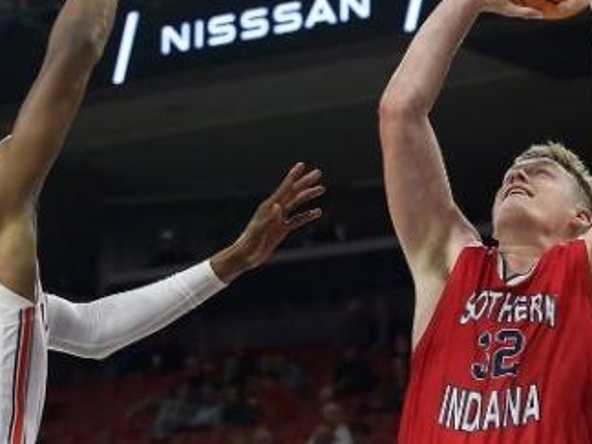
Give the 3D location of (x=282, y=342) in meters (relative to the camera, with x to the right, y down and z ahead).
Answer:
(-0.16, 1.39, 26.13)

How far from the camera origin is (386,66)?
2361 centimetres

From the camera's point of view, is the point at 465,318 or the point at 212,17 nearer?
the point at 465,318

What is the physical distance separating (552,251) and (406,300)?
19903mm

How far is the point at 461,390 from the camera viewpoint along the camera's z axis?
4.93 meters

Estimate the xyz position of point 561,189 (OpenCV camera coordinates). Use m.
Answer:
(0.63, -0.08, 5.35)

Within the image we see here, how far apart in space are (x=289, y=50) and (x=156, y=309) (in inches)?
678

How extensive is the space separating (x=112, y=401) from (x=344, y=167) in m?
5.00

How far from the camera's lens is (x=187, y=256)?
29.1m

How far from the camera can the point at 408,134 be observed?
17.2ft

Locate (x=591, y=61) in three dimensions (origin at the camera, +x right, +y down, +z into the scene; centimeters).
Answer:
(308, -168, 2350)

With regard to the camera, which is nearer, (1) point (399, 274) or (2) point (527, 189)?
(2) point (527, 189)

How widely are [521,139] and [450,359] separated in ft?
73.7

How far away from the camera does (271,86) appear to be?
24.9 m

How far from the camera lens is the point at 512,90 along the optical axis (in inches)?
992

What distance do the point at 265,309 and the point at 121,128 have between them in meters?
2.86

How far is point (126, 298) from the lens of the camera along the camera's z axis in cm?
567

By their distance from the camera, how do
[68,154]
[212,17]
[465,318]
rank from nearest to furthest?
[465,318], [212,17], [68,154]

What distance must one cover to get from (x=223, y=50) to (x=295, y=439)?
4072 mm

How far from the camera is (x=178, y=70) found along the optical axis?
921 inches

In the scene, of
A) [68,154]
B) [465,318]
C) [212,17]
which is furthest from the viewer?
[68,154]

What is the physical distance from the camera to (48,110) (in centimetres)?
491
